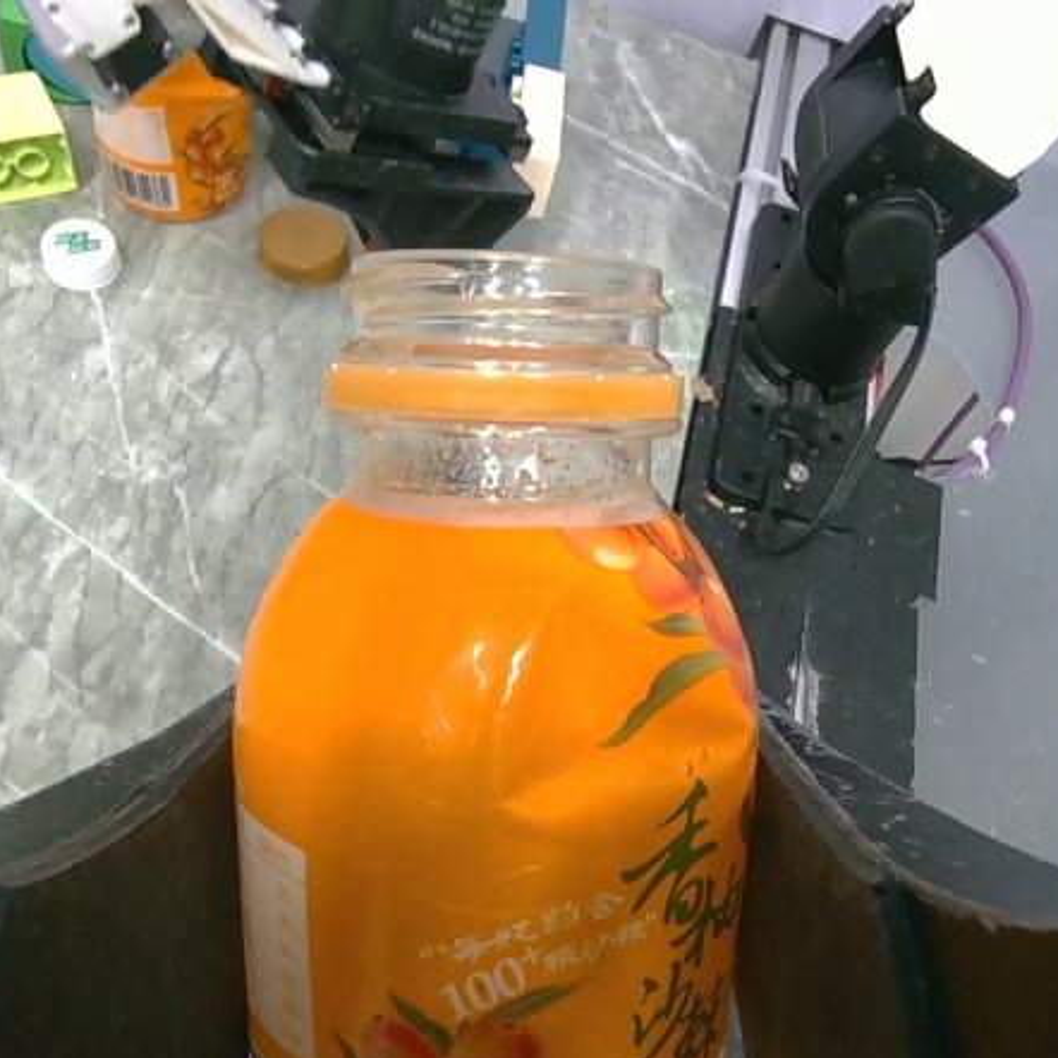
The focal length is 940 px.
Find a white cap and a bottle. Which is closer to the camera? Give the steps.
White cap: at (80, 252), depth: about 38.7 cm
Bottle: at (494, 752), depth: about 8.7 cm
Depths: 8.7 < 38.7
Closer to the camera: bottle
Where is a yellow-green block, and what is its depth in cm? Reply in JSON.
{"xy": [5, 149], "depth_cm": 39.1}
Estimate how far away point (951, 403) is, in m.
0.48
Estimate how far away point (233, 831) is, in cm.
10.6
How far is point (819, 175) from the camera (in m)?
0.35
